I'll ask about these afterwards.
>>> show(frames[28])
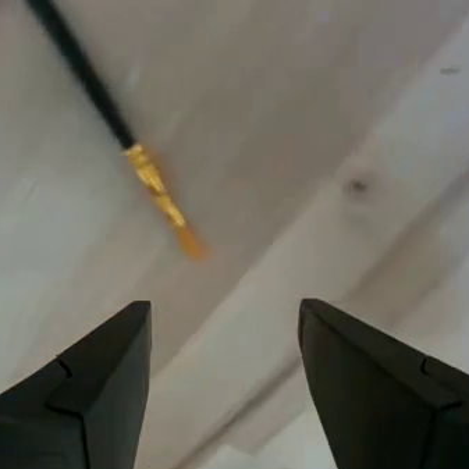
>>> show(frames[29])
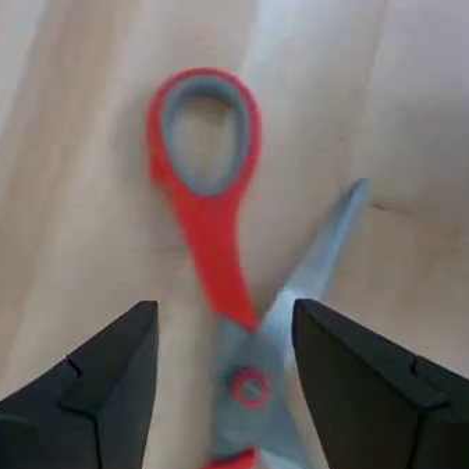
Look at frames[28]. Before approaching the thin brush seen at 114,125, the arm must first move 0.030 metres to the left and 0.044 metres up.
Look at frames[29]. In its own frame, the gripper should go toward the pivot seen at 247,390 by 0.006 metres to the right and 0.034 metres down.
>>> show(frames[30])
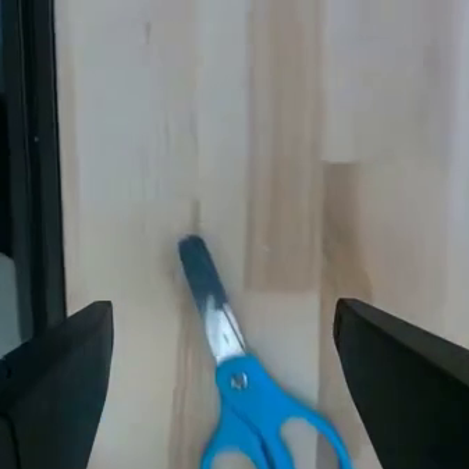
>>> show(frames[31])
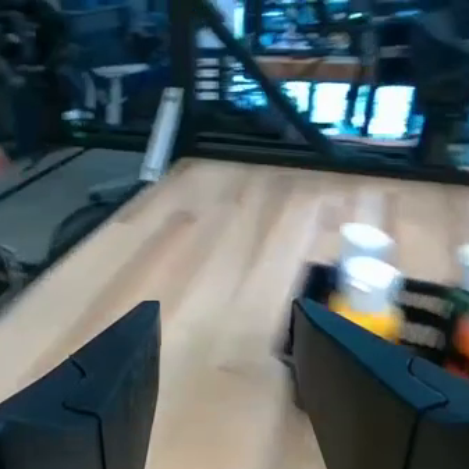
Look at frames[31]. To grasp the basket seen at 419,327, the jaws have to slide right.
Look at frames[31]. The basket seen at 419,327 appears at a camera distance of 0.325 metres.
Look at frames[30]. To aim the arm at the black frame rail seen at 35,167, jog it 0.071 metres to the left and 0.024 metres up.
